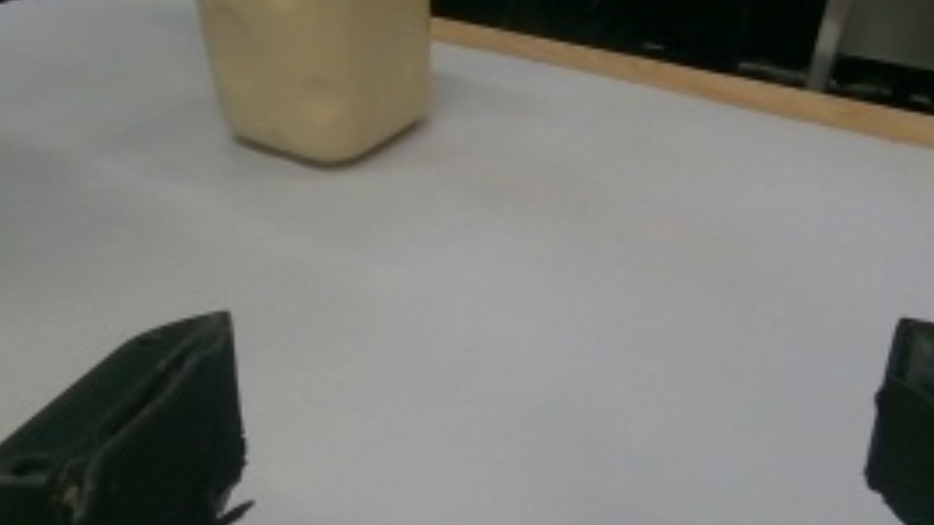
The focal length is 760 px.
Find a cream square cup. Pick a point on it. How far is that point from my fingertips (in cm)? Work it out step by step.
Where the fingertips would meet: at (538, 358), depth ≈ 11.2 cm
Cream square cup: at (306, 15), depth ≈ 29.9 cm
Ahead = object depth - fingertip depth = 29.9 - 11.2 = 18.7 cm
Right of the fingertips ≈ -7.7 cm
Down from the fingertips ≈ -12.4 cm
Distance = √(ahead² + right² + down²) = √(18.7² + (-7.7)² + (-12.4)²) = 23.7 cm
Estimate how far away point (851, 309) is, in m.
0.26
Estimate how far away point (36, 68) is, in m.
0.45
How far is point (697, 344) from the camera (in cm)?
24.8
